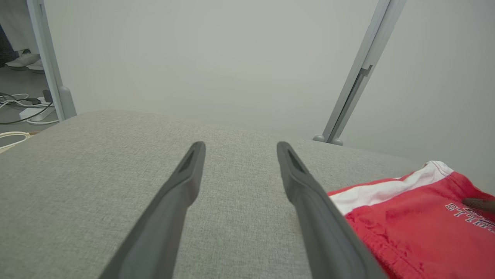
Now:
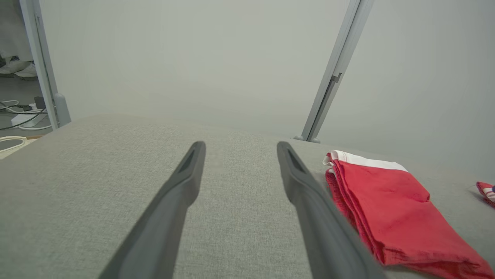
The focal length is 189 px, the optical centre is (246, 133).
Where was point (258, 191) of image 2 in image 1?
[287, 215]
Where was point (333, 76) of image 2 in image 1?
[362, 69]
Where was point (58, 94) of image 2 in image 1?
[63, 88]
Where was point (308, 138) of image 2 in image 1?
[328, 139]
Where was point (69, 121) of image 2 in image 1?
[74, 115]
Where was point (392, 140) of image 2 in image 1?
[425, 142]
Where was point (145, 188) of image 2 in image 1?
[142, 210]
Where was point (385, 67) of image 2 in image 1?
[424, 59]
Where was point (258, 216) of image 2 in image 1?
[291, 254]
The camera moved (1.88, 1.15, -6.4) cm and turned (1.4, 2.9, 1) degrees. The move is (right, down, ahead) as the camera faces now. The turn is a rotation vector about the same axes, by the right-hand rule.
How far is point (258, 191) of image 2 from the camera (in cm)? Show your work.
Same point in image 1: (287, 215)
Lens distortion: small
With the camera's turn undone = (287, 215) rotated by (-1.4, -2.9, -1) degrees = (279, 219)
Parallax in y = 219 - 191 = 28 px
Pixels from centre = 219 - 133 = 86 px
Depth = (focal length · move down - pixels from centre · move ahead) / parallax = (189 · 1.15 - 86 · (-6.4)) / 28 = (217.35 - (-550.4)) / 28 = 767.75 / 28 = 27.4 cm
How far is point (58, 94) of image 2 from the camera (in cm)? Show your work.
Same point in image 1: (63, 88)
Lens distortion: too large to triangulate
Depth by eye ≈ 71.5 cm
